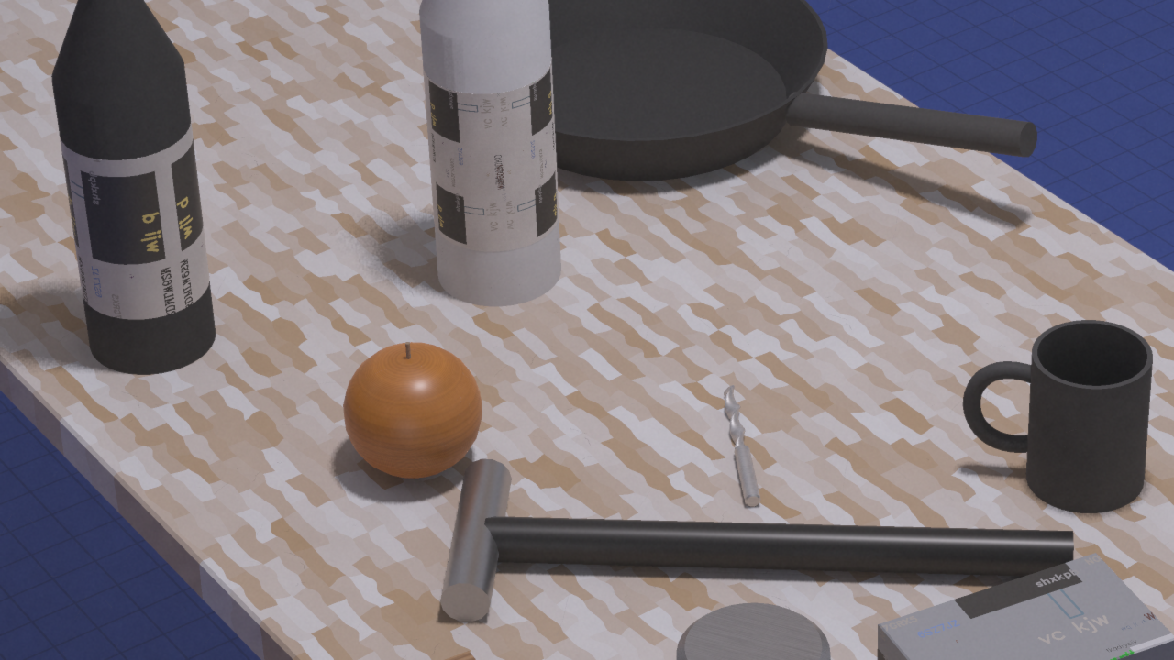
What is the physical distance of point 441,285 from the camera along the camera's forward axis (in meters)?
2.122

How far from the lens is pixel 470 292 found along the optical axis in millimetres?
2101

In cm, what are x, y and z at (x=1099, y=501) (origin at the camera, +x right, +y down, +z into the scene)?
(28.2, 9.5, 191.1)

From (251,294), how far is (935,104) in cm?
207.0

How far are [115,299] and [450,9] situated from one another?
0.260 metres

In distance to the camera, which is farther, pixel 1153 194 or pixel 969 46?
pixel 969 46

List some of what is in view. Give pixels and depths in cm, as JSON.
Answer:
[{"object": "hammer", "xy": [714, 544], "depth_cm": 187.0}]

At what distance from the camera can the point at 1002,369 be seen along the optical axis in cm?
190.5

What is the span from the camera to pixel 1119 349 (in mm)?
1921

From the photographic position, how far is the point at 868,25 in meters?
4.241

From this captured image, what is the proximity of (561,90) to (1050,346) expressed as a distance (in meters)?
0.500

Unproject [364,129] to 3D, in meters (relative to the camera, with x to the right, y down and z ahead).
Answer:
(-0.146, -0.132, 2.277)

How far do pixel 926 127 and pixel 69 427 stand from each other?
558 mm

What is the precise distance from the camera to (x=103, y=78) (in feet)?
6.388

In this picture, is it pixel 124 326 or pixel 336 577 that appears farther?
pixel 124 326

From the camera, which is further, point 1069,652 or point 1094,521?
point 1094,521

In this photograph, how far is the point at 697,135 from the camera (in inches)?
85.47

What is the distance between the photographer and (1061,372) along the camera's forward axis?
6.345ft
